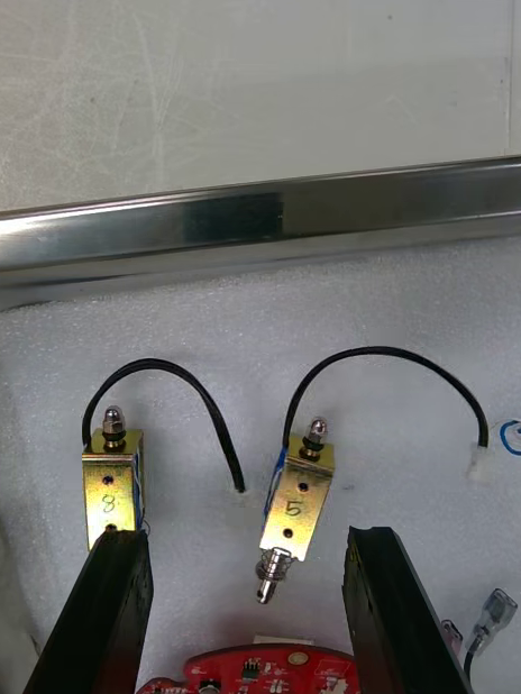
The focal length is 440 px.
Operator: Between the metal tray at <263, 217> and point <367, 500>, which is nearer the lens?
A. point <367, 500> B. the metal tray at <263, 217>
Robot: B
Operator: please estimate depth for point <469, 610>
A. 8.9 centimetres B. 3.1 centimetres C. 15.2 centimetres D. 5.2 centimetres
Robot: C
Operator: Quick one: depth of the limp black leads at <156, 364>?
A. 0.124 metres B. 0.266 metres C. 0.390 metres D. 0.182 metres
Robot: A
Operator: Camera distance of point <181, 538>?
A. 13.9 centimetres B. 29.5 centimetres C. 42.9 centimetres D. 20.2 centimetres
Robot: A
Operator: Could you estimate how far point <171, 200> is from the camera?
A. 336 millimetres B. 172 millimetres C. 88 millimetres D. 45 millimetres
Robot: C
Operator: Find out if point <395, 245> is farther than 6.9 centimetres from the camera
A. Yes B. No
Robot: A
